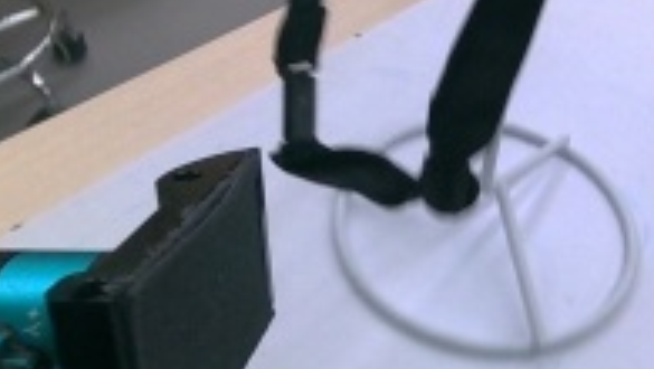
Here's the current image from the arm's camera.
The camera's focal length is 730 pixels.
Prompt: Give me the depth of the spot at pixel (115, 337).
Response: roughly 2.7 inches

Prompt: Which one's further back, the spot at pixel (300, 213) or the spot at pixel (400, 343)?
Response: the spot at pixel (300, 213)

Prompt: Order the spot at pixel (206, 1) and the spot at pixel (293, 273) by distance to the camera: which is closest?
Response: the spot at pixel (293, 273)

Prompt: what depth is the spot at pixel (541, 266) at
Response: roughly 12.1 inches

